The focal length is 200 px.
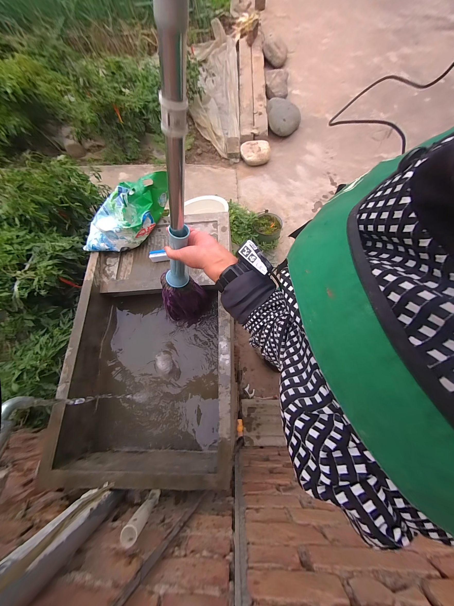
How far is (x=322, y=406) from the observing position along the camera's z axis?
0.13m

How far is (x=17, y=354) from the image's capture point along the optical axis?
1030 millimetres

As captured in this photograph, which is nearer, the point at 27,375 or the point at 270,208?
the point at 27,375

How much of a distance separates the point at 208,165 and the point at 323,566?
2345 millimetres

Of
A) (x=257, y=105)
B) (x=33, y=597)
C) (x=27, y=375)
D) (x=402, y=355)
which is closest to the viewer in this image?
(x=402, y=355)

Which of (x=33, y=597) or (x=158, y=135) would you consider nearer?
(x=33, y=597)

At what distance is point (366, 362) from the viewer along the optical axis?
10.3 cm

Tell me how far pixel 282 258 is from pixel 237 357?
2.741 ft

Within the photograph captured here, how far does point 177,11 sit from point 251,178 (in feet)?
6.25

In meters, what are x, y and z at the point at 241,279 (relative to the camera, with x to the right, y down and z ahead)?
(0.025, -0.041, 0.340)

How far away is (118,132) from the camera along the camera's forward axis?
1.92 metres

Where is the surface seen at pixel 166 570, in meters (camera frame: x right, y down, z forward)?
(-0.114, 0.506, 0.370)

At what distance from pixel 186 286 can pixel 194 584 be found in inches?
22.79

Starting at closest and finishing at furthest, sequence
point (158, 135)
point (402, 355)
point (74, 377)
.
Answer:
point (402, 355), point (74, 377), point (158, 135)

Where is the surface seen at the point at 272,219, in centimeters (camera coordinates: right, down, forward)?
(34.8, -63.1, 148.3)

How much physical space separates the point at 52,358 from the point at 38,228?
87.8 cm

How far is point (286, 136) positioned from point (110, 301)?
2.28 metres

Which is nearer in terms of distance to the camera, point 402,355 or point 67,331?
point 402,355

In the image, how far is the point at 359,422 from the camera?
106 mm

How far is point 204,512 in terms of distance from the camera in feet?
1.70

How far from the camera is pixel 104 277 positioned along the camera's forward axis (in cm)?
76.0

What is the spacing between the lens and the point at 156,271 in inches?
29.16

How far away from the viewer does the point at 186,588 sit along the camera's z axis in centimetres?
34.0
